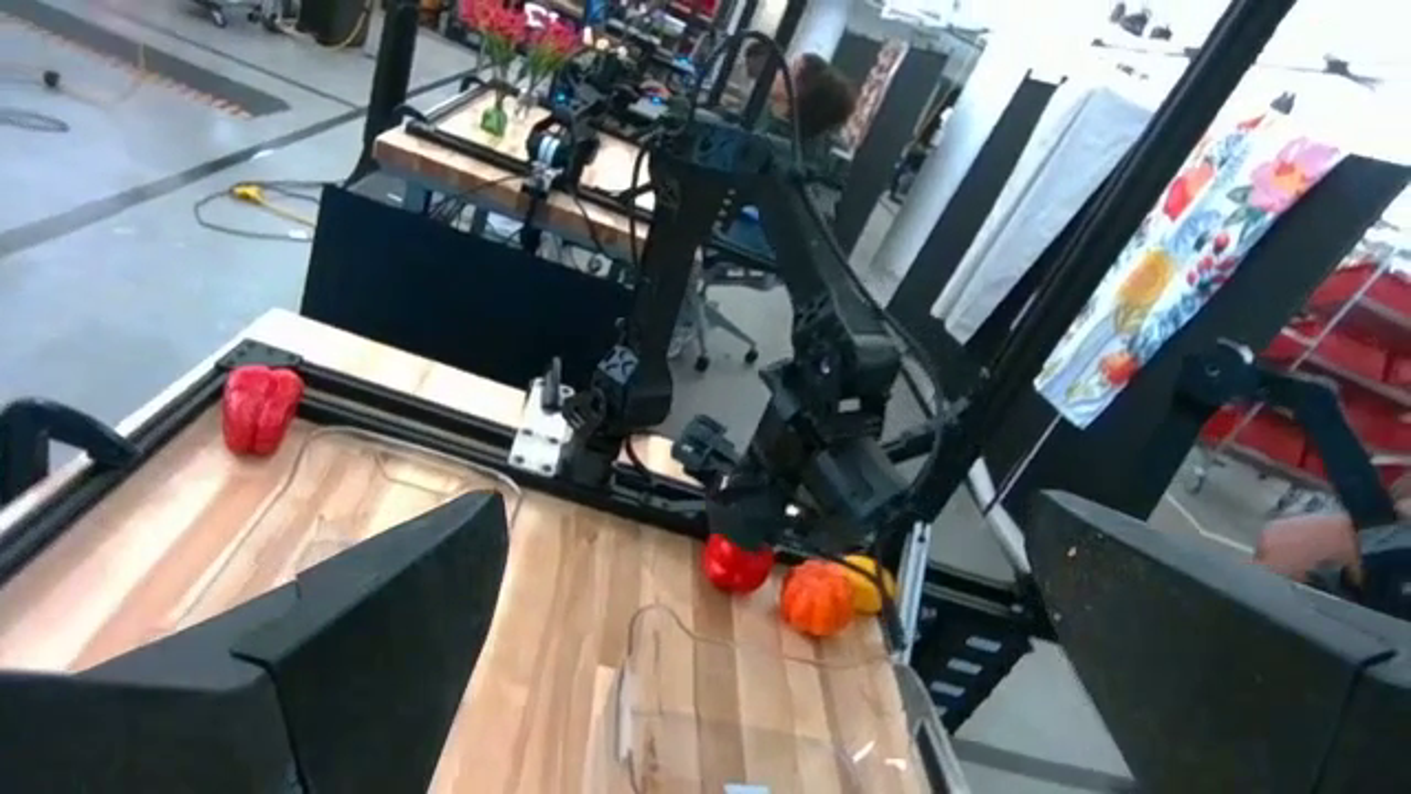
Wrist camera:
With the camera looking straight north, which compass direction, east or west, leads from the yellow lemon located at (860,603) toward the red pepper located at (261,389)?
west
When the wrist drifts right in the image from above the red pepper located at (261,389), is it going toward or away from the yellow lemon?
toward
